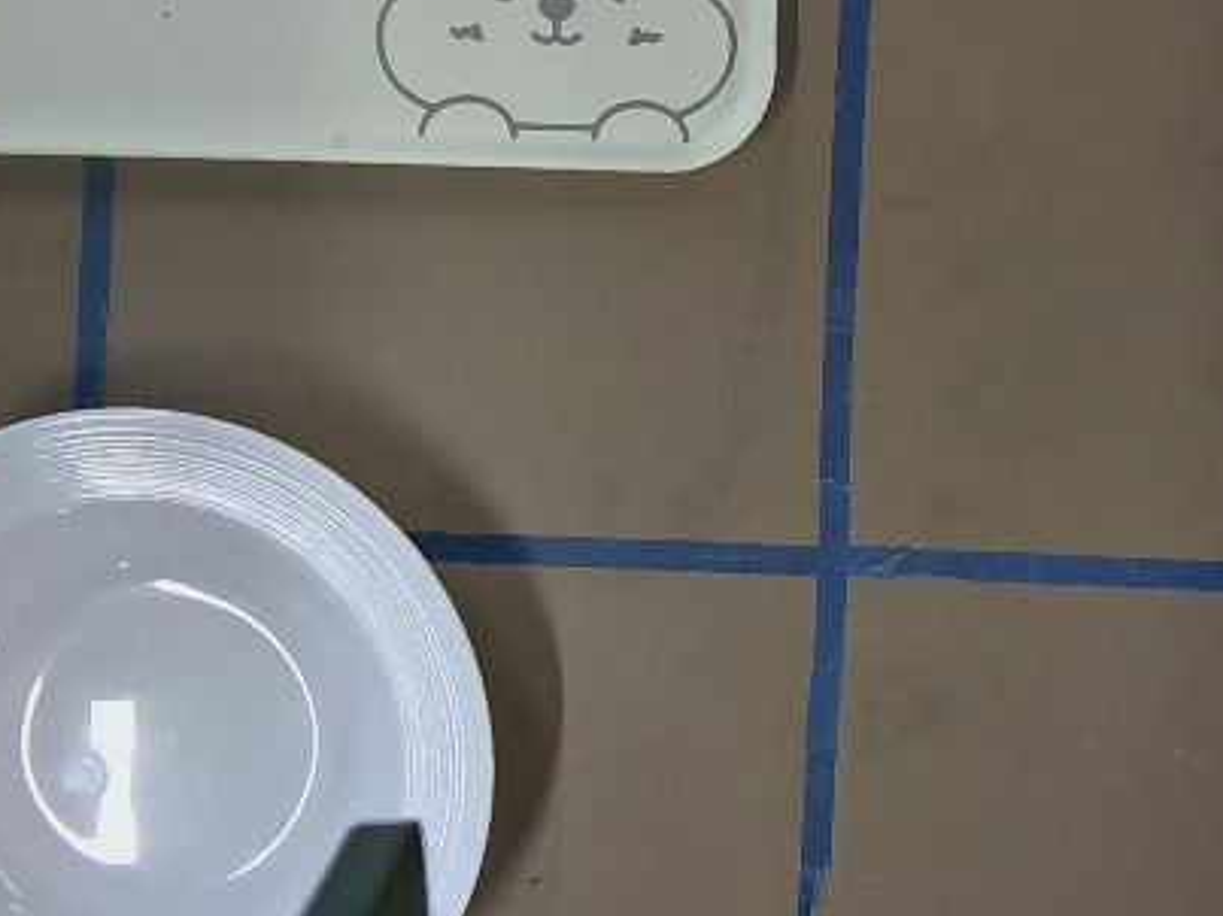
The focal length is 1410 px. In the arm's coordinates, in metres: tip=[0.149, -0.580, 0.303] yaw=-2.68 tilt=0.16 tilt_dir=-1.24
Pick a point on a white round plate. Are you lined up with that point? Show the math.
White round plate: at (101, 687)
Where the gripper would land: (766, 555)
Error right in the picture ≈ -0.218 m
Error up in the picture ≈ -0.037 m
Picture right, in the arm's axes = (cos(yaw), sin(yaw)) = (cos(-2.68), sin(-2.68)) = (-0.895, -0.445)
Picture up, in the arm's axes = (-sin(yaw), cos(yaw)) = (0.445, -0.895)
Move = error right × picture right + error up × picture up = -0.218 × (-0.895, -0.445) + (-0.037) × (0.445, -0.895) = (0.179, 0.130) m
New position = tip + move = (0.149, -0.580) + (0.179, 0.130) = (0.328, -0.450) m
Length of the move = √(0.179² + 0.130²) = 0.221 m
Lined up (within 0.02 m)? 0.221 ≥ 0.02, so no
